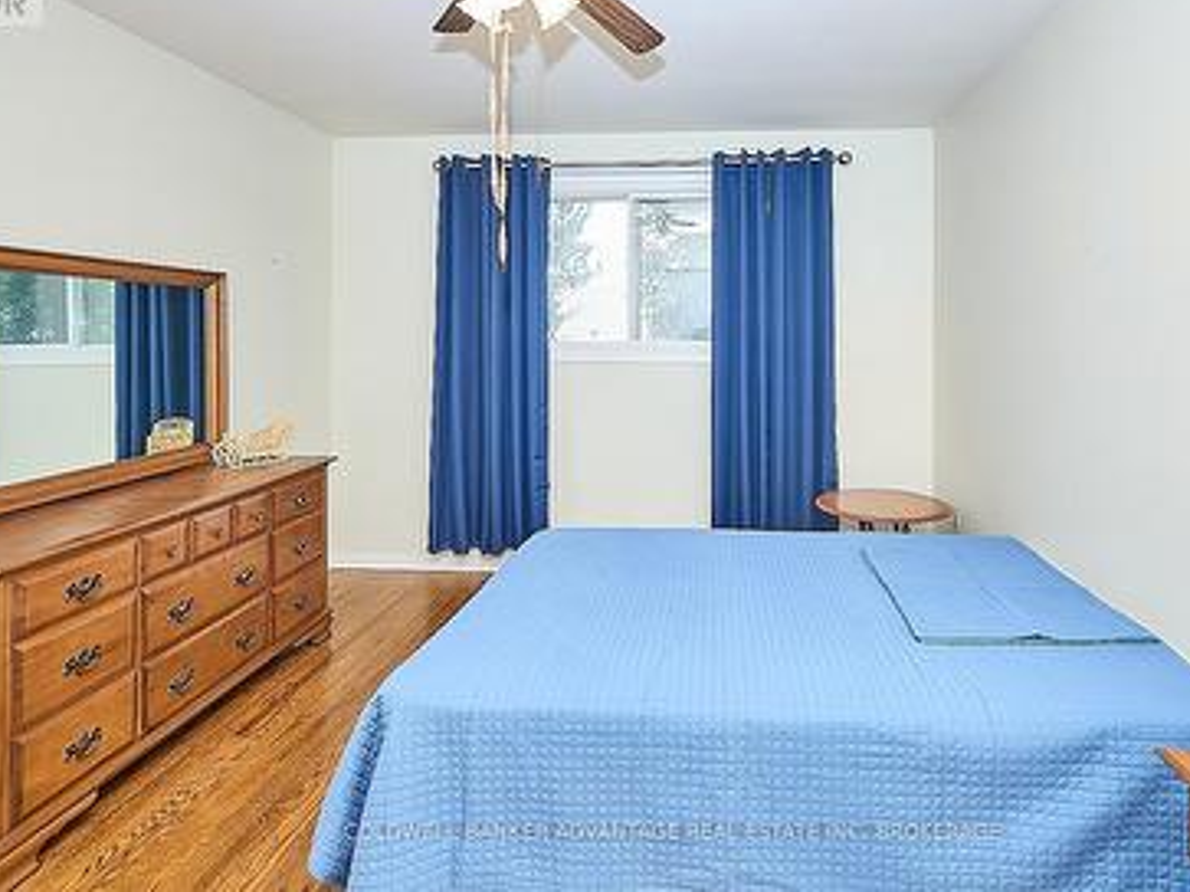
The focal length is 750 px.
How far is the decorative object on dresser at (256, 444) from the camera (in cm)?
325.1
